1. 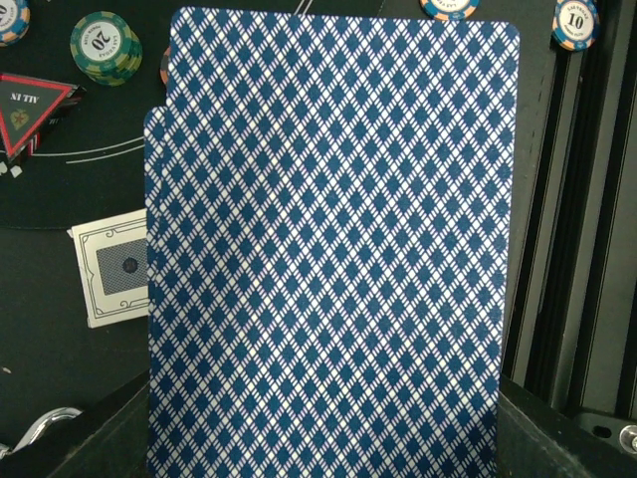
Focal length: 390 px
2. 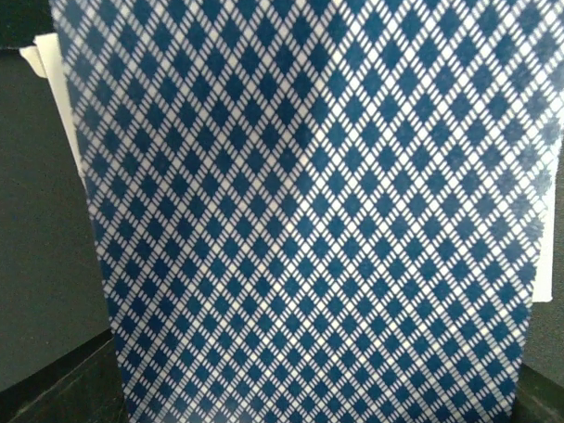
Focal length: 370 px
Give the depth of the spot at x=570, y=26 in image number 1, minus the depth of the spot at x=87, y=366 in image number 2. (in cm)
20.0 centimetres.
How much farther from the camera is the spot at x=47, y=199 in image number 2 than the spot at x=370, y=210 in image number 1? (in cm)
2.7 centimetres.
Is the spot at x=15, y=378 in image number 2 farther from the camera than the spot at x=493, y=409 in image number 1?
Yes.
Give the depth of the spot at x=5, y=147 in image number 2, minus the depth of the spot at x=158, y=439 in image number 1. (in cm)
2.3 centimetres.
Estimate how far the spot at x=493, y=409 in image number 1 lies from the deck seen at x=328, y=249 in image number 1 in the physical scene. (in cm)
4.1 centimetres.
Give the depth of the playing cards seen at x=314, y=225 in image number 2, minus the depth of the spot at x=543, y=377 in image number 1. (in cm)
-20.0 centimetres.
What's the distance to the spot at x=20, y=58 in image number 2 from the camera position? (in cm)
8.4 centimetres.
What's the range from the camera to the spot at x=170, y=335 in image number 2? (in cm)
5.6 centimetres.
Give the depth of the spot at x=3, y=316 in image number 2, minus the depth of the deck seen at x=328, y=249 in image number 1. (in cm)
3.9 centimetres.
